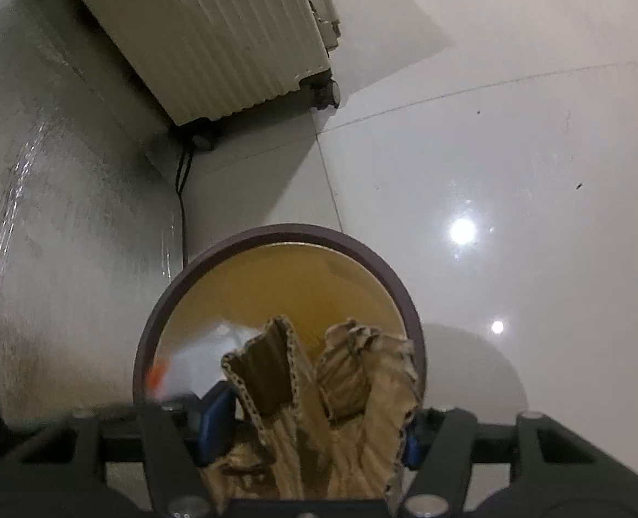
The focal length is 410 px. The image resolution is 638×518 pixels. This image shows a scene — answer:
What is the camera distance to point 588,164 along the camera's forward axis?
573mm

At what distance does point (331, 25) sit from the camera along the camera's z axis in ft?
2.927

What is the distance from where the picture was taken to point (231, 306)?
1.314 feet

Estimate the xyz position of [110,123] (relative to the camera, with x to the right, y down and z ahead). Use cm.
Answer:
(-32.9, -22.2, 56.1)

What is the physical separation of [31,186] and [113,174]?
0.181 metres

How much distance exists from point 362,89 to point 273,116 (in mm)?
196

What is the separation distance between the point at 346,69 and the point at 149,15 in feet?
1.493

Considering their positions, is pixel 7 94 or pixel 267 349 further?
pixel 7 94

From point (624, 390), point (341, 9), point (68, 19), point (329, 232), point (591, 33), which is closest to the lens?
point (329, 232)

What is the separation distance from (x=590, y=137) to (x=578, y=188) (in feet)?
0.431

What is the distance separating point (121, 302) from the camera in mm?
476

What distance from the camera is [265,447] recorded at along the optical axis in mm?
111

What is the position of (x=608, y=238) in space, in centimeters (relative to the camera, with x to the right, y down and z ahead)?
(44.3, -4.1, 50.8)

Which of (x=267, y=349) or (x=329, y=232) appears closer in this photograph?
(x=267, y=349)

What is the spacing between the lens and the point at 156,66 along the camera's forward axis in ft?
2.128

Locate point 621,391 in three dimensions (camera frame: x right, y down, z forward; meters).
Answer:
(0.404, 0.165, 0.408)

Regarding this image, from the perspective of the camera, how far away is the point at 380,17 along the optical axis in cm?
93.6

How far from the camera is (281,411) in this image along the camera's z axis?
0.116 meters

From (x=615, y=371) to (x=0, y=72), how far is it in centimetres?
85.8

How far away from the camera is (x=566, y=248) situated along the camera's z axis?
0.524 metres

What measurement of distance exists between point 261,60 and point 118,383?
1.955 feet

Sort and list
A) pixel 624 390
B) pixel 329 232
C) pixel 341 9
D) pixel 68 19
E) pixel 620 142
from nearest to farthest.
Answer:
pixel 329 232
pixel 624 390
pixel 68 19
pixel 620 142
pixel 341 9

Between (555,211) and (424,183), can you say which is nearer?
(555,211)
